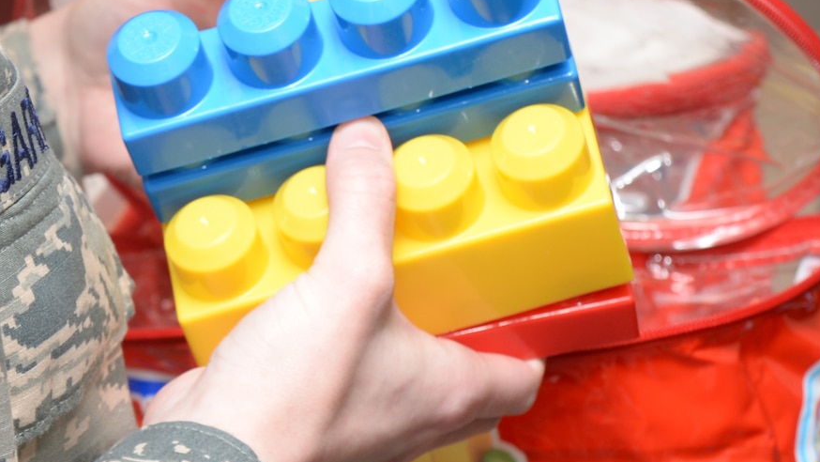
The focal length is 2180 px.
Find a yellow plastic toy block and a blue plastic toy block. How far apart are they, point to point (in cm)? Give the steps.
Yellow plastic toy block: at (442, 233), depth ≈ 62.1 cm
Blue plastic toy block: at (337, 47), depth ≈ 61.8 cm
Gap across the image ≈ 6.1 cm
Depth gap = 62.1 − 61.8 = 0.3 cm
Straight-line distance = √(gap across the image² + depth gap²) = √(6.1² + 0.3²) = 6.1 cm
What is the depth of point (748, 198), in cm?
74.1
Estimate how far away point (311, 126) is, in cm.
63.0
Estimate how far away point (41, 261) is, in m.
0.550
